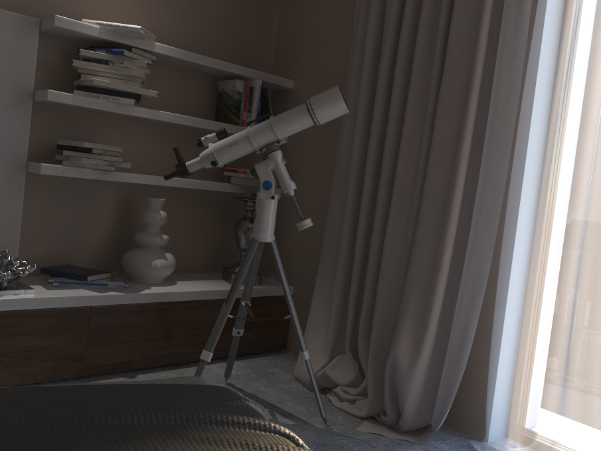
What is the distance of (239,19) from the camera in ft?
11.4

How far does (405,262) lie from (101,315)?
1.39 m

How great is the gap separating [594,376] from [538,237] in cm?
54

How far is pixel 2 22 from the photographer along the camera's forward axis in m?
2.71

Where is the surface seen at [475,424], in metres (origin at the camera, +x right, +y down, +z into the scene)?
(0.75, 0.85, 2.44)

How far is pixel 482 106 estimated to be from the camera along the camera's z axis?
2.38 metres

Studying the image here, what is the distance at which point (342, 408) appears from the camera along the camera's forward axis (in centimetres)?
263

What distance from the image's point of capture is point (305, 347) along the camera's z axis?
8.02ft

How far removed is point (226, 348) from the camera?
10.5 feet

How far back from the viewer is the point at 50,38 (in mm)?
2883

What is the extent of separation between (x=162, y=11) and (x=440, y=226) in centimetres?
193

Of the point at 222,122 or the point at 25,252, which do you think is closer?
the point at 25,252

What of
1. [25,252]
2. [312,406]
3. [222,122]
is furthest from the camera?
[222,122]

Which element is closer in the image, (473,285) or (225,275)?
(473,285)

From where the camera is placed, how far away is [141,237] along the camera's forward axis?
303cm

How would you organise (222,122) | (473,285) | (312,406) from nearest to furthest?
1. (473,285)
2. (312,406)
3. (222,122)

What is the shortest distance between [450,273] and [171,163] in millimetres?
1728

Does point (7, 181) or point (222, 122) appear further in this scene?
point (222, 122)

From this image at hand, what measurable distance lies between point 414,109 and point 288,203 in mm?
1162

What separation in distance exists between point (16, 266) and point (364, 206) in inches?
60.4

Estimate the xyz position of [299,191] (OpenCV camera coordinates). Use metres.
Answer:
(0.00, -0.20, 3.42)

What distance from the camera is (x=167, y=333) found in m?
2.96

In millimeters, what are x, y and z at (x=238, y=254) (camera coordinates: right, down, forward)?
(-384, 181, 3701)
